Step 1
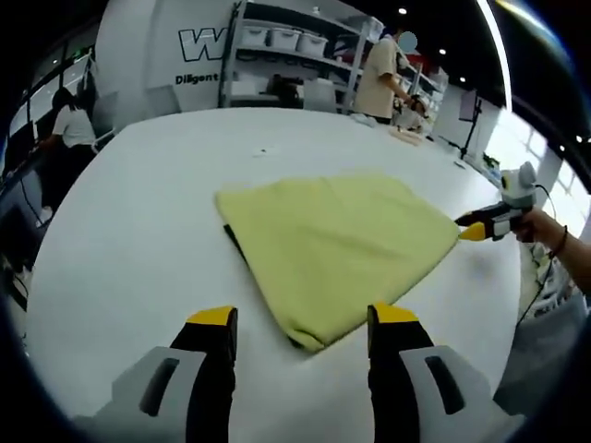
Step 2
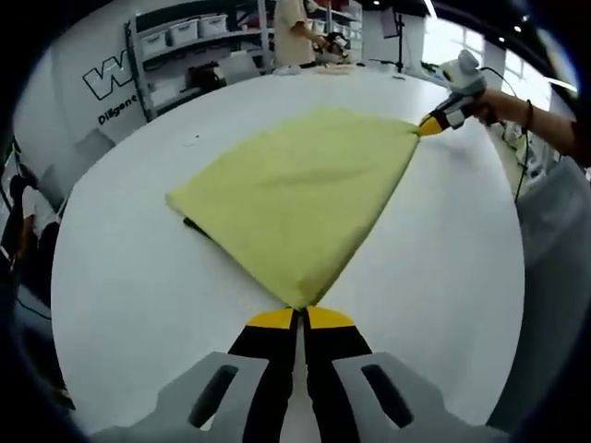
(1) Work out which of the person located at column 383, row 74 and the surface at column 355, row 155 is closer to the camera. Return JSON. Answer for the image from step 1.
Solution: {"result": "surface at column 355, row 155"}
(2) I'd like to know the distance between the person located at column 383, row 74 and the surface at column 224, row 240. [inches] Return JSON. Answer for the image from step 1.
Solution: {"result_in": 56.0}
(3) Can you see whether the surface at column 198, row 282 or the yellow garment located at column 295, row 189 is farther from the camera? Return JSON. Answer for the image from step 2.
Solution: {"result": "yellow garment located at column 295, row 189"}
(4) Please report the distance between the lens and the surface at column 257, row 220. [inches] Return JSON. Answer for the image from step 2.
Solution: {"result_in": 6.8}
